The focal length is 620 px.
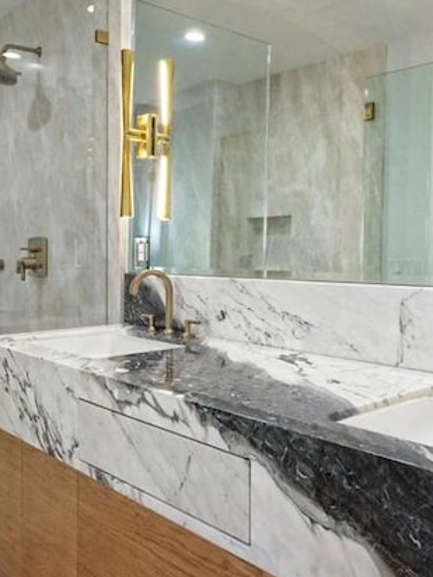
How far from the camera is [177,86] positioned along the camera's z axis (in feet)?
7.42

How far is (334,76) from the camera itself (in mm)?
1705

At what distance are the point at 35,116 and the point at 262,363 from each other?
1.87 metres

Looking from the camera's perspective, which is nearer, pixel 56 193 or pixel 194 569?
pixel 194 569

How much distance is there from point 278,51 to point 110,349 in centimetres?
108

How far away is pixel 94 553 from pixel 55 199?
5.54ft

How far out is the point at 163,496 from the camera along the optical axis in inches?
45.8

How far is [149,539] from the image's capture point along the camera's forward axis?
1229 mm

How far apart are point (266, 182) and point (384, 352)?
2.39ft

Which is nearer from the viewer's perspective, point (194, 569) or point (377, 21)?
point (194, 569)

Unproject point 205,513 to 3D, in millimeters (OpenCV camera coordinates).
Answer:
(-17, 387, 1055)

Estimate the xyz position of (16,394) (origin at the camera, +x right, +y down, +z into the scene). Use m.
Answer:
(-0.54, 0.29, 1.74)

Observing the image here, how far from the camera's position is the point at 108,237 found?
8.17 feet

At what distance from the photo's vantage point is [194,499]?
3.55 feet

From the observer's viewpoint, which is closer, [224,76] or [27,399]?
[27,399]

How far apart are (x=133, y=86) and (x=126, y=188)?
0.38m

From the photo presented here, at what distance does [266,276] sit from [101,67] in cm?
123

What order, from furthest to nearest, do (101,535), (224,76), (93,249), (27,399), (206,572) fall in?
(93,249)
(224,76)
(27,399)
(101,535)
(206,572)

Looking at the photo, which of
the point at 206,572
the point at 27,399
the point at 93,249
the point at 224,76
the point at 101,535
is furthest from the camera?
the point at 93,249

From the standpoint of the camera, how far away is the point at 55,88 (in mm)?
2758

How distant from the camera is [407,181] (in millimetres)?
1489

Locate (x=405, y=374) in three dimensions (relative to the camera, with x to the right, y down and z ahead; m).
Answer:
(0.42, 0.19, 1.32)

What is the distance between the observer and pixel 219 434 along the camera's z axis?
1.01 metres
